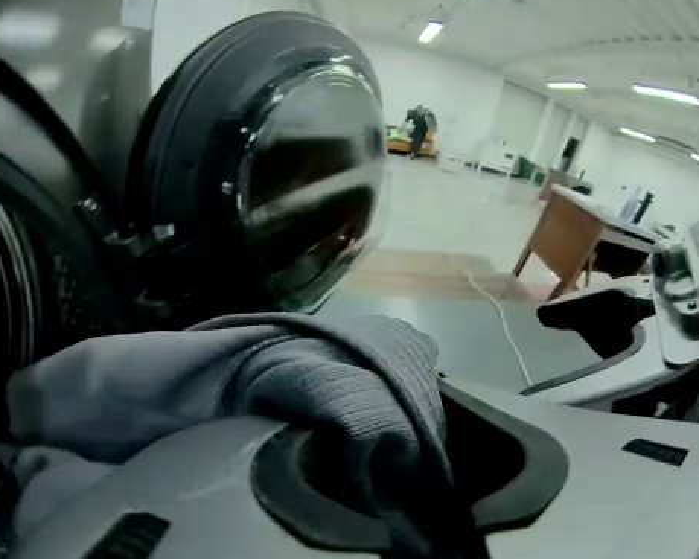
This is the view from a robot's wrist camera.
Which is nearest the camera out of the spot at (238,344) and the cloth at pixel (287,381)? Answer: The cloth at pixel (287,381), I think.
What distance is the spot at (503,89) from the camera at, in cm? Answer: Around 356.3 cm.
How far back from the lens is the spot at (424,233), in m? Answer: I'd estimate 1.902 m.
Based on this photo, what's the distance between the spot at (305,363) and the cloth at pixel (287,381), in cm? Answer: Approximately 1.0 cm.
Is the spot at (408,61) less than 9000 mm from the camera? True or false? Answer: true
